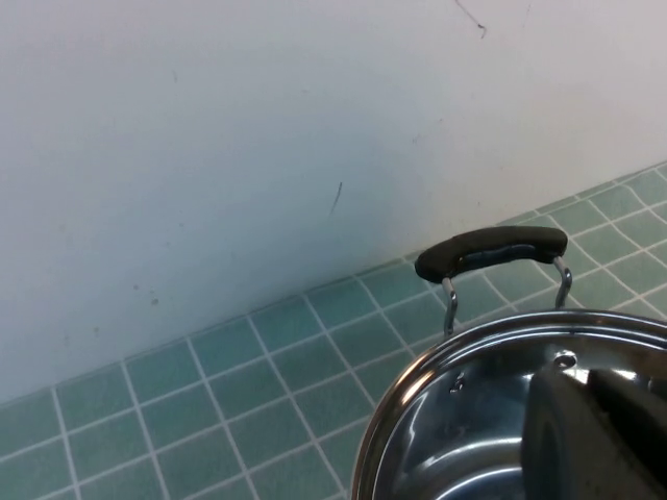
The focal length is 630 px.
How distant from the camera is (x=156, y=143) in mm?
398

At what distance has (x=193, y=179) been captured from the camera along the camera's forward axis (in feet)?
1.406

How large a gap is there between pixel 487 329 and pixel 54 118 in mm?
269

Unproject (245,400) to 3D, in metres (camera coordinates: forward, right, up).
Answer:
(0.488, -0.065, -0.110)

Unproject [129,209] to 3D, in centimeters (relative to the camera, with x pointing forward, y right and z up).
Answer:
(42.1, -13.3, 3.2)

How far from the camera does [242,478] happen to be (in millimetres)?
436

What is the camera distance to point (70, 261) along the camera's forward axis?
425mm

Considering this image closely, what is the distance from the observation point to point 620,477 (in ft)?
0.252

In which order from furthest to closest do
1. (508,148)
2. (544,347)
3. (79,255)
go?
(508,148) > (79,255) > (544,347)

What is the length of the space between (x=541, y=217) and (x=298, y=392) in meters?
0.322

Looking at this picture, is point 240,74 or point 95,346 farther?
point 95,346

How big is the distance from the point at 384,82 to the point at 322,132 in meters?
0.055

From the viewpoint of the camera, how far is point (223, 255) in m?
0.484

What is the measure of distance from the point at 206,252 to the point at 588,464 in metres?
0.415

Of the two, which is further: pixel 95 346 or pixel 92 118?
pixel 95 346

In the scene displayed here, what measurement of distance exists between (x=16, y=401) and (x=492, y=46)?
1.471 feet

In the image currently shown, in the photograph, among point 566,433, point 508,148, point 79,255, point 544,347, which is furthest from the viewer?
point 508,148

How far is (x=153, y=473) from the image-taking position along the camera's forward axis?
1.451 ft

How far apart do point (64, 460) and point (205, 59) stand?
0.297 metres

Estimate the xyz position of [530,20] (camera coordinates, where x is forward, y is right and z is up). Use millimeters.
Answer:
(463, 147, 174)

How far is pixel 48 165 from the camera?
14.81 inches

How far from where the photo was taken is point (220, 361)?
0.518 metres

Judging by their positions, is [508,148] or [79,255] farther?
[508,148]
